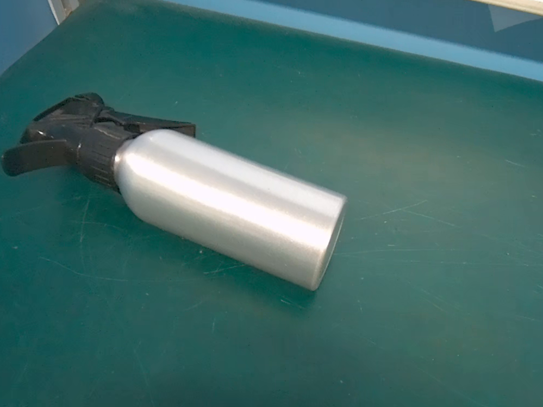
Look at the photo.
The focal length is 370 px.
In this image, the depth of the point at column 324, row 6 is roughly 14.9 inches.
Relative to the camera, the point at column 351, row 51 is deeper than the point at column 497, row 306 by 7.1 inches.
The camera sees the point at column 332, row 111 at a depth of 11.7 inches.
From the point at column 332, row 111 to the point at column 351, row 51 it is 3.9 inches.
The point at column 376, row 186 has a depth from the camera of 9.5 inches.
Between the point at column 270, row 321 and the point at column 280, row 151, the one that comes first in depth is the point at column 270, row 321.
